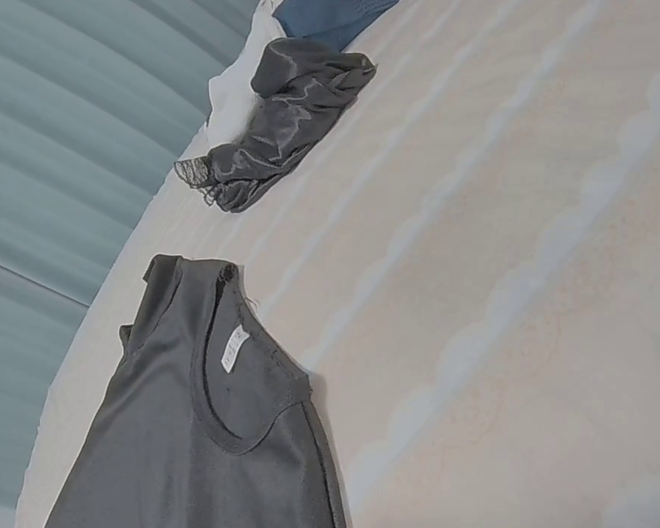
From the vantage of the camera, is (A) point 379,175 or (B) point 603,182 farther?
(A) point 379,175

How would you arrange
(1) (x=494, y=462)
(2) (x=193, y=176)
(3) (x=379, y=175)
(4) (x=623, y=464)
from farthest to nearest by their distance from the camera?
1. (2) (x=193, y=176)
2. (3) (x=379, y=175)
3. (1) (x=494, y=462)
4. (4) (x=623, y=464)

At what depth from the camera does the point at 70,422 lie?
24.74 inches

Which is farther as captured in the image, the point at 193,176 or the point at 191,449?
the point at 193,176

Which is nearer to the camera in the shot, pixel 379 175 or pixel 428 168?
pixel 428 168

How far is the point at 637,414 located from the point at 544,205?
90 millimetres

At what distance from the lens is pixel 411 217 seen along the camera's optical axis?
0.208 meters

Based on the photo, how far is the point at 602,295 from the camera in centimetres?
11.3

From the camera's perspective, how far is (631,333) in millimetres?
100

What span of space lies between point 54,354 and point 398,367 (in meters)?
1.949

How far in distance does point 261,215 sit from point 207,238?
12.5cm

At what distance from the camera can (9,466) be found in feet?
5.204

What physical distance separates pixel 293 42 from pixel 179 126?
1.327 meters

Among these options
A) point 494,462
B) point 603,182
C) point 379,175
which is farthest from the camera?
point 379,175

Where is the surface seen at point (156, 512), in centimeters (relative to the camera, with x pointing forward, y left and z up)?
(22.1, 12.6, -17.2)

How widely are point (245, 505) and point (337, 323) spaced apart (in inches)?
4.19

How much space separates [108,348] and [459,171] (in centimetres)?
66.6

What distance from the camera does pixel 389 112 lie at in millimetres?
297

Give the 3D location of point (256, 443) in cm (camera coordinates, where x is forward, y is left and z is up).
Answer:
(18.5, 3.9, -9.2)

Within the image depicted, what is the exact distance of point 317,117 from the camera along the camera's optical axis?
0.358 m

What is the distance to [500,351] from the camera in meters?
0.128

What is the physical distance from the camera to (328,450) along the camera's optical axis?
0.510 ft

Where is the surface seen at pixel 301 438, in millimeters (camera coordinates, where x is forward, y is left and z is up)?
(159, 12, -77)
